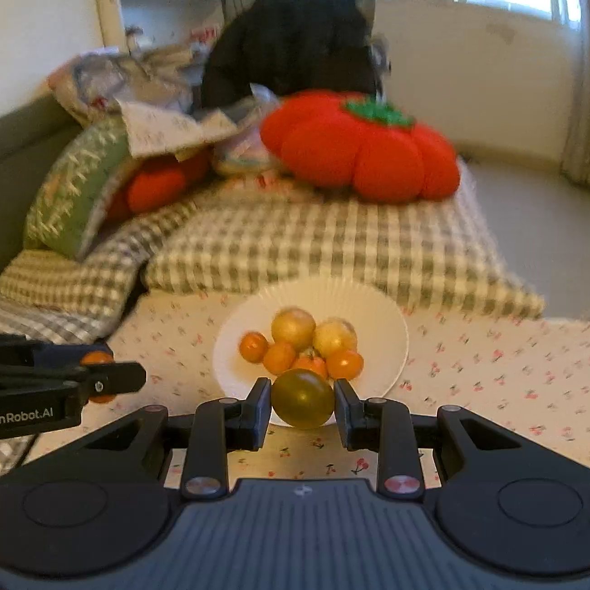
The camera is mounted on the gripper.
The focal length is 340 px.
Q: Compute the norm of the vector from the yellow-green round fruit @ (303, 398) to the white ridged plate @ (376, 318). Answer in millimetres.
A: 265 millimetres.
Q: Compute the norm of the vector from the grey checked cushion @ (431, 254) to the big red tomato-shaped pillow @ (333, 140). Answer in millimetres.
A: 228 millimetres.
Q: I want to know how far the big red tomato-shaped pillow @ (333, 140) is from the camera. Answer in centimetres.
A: 47.0 centimetres.
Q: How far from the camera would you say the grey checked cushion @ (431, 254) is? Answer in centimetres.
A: 42.7 centimetres.
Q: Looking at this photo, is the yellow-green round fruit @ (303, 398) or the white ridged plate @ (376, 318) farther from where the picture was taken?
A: The white ridged plate.
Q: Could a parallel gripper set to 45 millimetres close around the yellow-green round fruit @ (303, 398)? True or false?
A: True.
